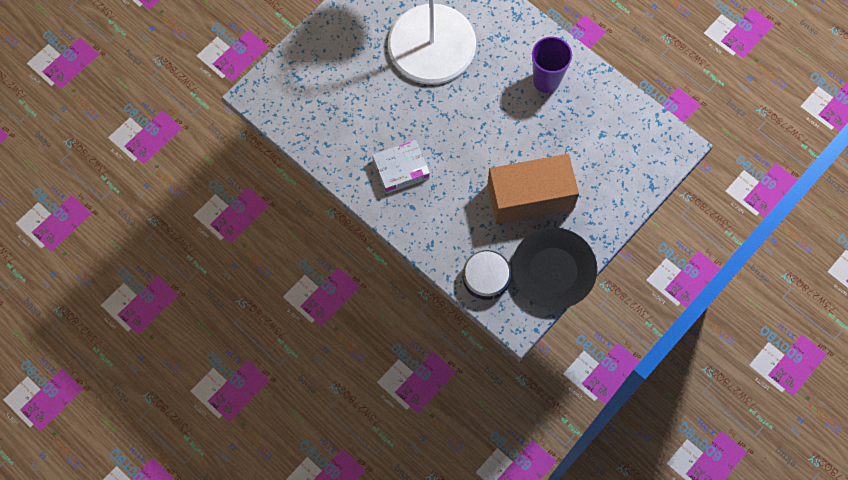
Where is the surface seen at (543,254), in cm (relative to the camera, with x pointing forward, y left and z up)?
(207.0, -21.4, -2.6)

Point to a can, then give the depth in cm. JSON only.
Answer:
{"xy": [486, 275], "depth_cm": 202.6}

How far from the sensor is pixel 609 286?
9.194 feet

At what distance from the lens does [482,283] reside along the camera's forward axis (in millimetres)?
2021

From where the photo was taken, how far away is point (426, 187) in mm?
2116

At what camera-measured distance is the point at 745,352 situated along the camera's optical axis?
9.016 feet

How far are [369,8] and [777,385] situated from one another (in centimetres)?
132.1

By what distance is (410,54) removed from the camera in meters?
2.182

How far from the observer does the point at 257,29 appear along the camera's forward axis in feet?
9.946

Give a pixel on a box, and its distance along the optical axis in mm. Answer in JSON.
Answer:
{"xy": [401, 166], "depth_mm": 2100}

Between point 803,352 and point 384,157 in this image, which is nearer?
point 384,157

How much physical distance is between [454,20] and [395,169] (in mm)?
329

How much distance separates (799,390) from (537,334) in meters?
0.991

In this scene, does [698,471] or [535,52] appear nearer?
[535,52]

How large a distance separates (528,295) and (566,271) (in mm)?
87

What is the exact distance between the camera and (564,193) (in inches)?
79.64

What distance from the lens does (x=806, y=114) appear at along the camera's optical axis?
2942mm

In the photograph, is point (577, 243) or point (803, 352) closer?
point (577, 243)

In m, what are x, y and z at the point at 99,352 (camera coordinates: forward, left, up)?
(2.761, 0.776, -0.269)
